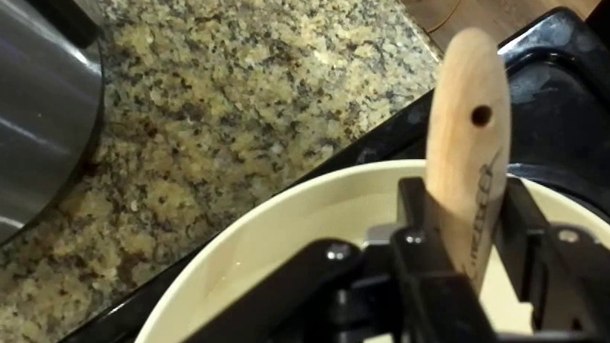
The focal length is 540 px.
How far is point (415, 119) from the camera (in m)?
0.336
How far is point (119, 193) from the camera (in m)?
0.382
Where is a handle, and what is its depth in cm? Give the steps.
Position in the image: (470, 116)
Edges: (427, 155), (507, 162)
Apparent size = √((507 - 427)² + (162 - 155)²) = 80 px
Real size ≈ 2.2 cm
Distance from the camera = focal length × real size / apparent size = 540 × 2.2 / 80 = 14.8 cm
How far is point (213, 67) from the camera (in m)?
0.407
